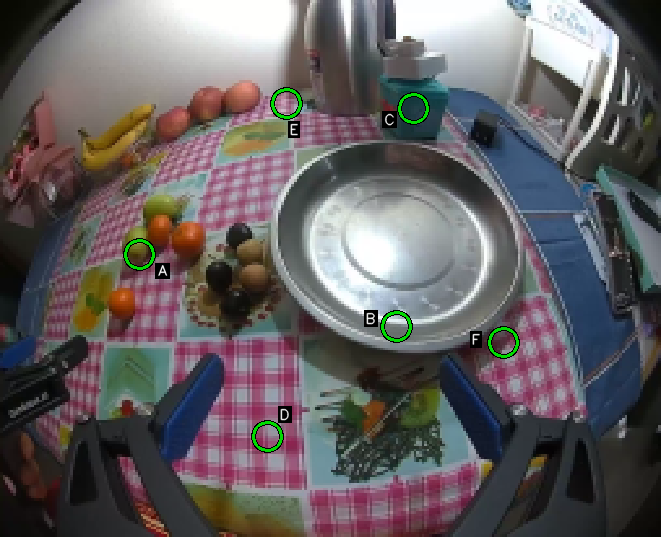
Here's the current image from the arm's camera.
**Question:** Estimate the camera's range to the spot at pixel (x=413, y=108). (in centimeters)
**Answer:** 25.1 cm

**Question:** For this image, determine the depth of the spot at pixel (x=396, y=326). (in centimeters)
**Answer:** 19.5 cm

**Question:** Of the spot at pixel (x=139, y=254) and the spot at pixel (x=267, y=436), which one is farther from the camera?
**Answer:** The spot at pixel (x=139, y=254)

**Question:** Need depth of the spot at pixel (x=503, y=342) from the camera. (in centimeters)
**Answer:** 17.5 cm

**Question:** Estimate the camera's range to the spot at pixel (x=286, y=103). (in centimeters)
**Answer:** 39.5 cm

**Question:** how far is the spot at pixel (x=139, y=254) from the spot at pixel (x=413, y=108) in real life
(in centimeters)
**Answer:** 37.9 cm

